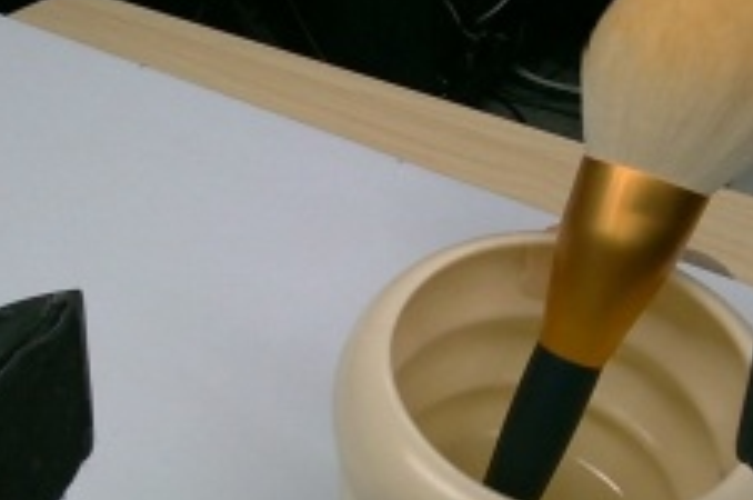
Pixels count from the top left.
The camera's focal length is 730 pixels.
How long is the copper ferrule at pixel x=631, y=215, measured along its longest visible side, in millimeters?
45 mm
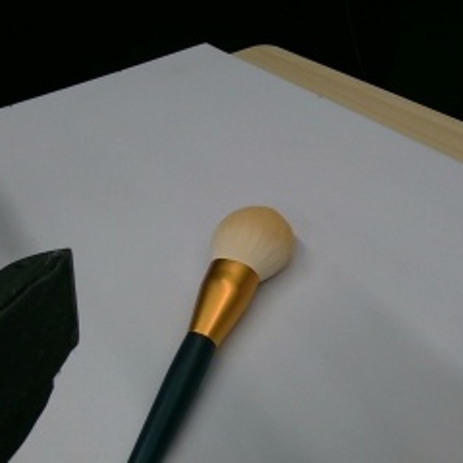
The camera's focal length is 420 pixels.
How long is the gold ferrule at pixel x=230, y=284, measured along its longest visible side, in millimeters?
43 mm
